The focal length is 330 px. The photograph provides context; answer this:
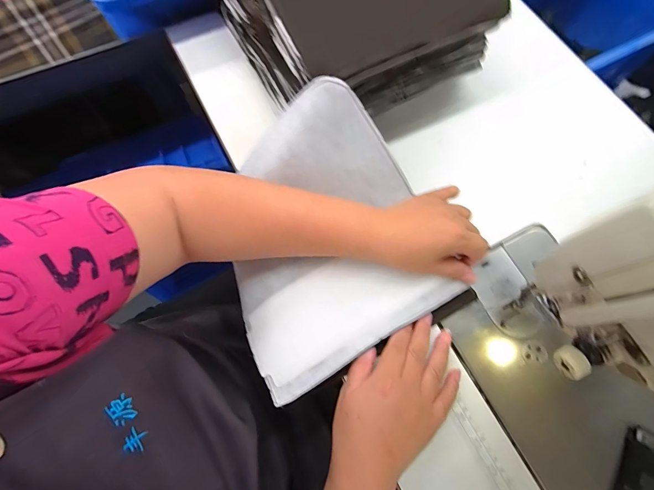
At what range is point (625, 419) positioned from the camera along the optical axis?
0.337 m

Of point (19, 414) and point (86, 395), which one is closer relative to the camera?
point (19, 414)

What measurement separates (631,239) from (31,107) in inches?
29.96

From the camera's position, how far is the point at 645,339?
0.204m

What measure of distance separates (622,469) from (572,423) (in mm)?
57

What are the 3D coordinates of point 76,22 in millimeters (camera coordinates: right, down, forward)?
(-422, -375, 559)

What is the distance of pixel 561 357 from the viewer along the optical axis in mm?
238

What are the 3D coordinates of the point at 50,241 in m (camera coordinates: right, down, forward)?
(-0.171, -0.002, 0.205)

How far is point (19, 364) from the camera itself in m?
0.176

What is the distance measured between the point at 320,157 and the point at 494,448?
13.42 inches

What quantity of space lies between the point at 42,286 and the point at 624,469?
505mm

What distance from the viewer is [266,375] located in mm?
341

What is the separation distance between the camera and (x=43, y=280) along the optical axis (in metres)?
0.193

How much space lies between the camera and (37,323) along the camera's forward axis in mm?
188

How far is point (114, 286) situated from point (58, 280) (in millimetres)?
43

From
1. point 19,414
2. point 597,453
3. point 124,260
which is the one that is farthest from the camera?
point 597,453

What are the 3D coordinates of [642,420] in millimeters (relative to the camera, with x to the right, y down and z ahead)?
(311, 173, 327)

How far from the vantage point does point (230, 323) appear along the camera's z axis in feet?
1.575

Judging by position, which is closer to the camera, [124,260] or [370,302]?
[124,260]

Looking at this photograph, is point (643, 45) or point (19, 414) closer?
point (19, 414)

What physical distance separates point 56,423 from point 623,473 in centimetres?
46.8

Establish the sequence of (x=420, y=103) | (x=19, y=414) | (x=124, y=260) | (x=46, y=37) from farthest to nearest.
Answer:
(x=46, y=37) > (x=420, y=103) > (x=124, y=260) > (x=19, y=414)

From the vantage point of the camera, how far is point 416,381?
0.313 m
